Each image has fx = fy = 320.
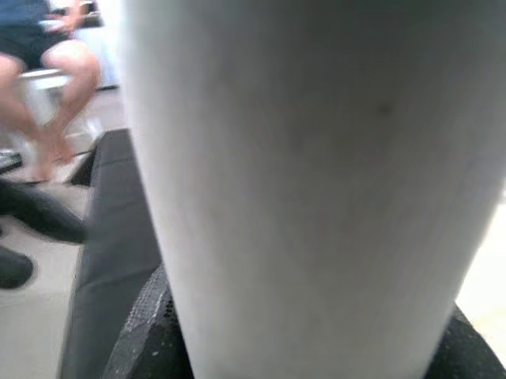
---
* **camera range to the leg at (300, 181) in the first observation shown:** 4.5 cm
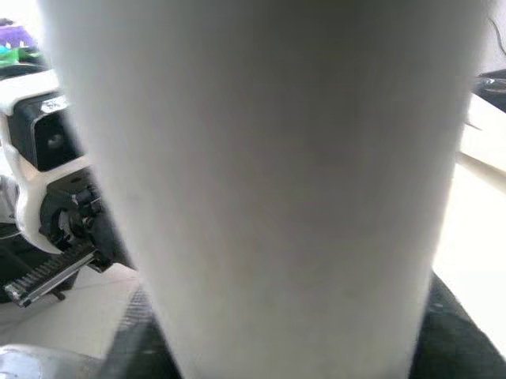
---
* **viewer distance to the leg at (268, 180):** 4.4 cm
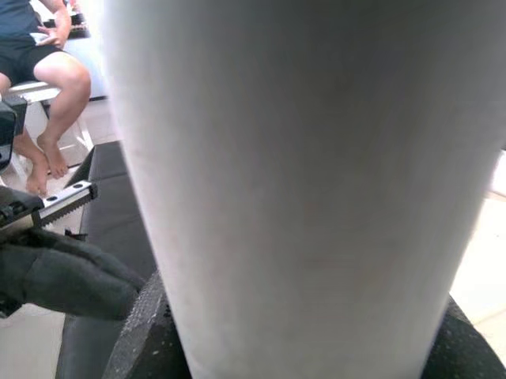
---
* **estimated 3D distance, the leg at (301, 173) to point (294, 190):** 0.3 cm
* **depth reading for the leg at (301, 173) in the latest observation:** 4.3 cm
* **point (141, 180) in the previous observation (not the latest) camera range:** 4.9 cm
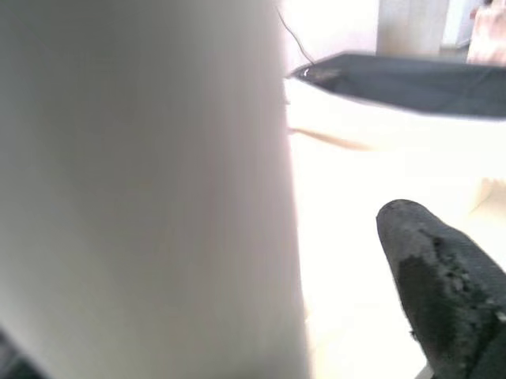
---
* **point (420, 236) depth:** 7.5 cm
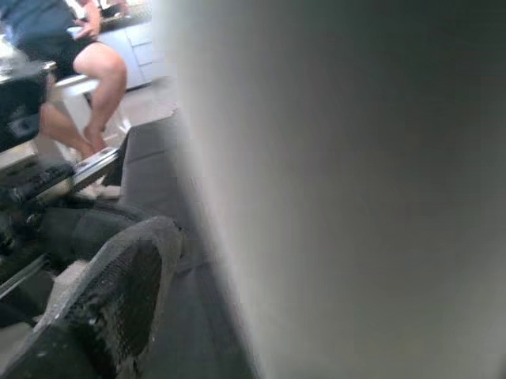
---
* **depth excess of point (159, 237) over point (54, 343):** 2.5 cm
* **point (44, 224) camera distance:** 15.4 cm
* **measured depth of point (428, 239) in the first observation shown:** 4.8 cm
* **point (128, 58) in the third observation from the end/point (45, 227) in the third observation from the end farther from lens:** point (45, 227) in the third observation from the end
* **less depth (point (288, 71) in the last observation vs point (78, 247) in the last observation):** point (288, 71) in the last observation
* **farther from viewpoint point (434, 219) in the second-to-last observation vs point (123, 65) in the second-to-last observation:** point (434, 219) in the second-to-last observation
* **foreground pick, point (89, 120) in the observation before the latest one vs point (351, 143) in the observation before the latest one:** point (89, 120) in the observation before the latest one
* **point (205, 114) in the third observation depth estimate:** 4.2 cm
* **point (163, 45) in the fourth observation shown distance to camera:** 6.4 cm
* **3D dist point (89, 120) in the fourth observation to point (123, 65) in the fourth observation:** 1.2 cm
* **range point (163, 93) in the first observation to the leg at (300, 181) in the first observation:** 2.2 cm
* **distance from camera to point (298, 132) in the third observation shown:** 4.1 cm
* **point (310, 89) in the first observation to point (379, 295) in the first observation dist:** 3.5 cm
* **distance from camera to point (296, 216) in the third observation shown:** 4.6 cm
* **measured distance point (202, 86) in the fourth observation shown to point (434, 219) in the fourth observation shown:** 6.7 cm
